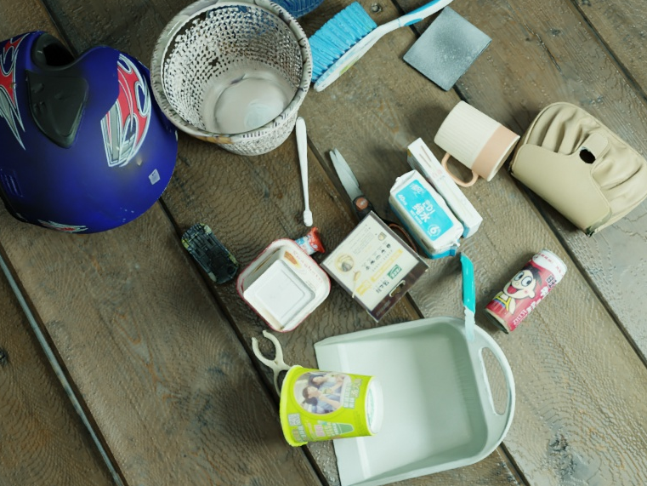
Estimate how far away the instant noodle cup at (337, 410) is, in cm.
109.0
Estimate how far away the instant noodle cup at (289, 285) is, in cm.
112.5
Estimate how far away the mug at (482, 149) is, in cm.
121.3
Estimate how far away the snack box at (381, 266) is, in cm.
116.2
